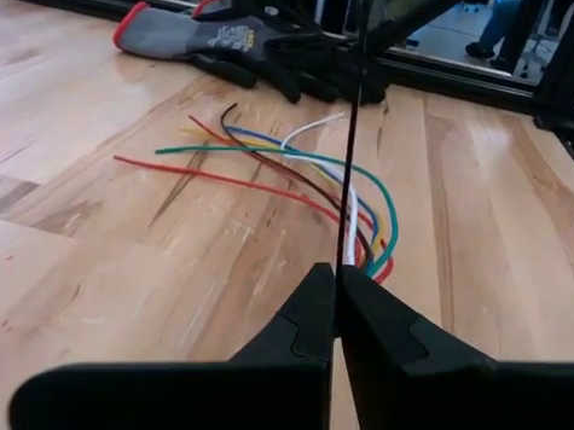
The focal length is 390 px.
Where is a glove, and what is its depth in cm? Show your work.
Pixel: (244, 47)
Edges: (120, 24), (357, 75)
Span in pixels = √((357 − 120)² + (75 − 24)²) = 242 px
Real span ≈ 24.4 cm
Depth = focal length × real span / span in pixels = 390 × 24.4 / 242 = 39.3 cm
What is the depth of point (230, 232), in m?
0.214
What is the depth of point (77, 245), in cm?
18.8
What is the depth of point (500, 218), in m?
0.269
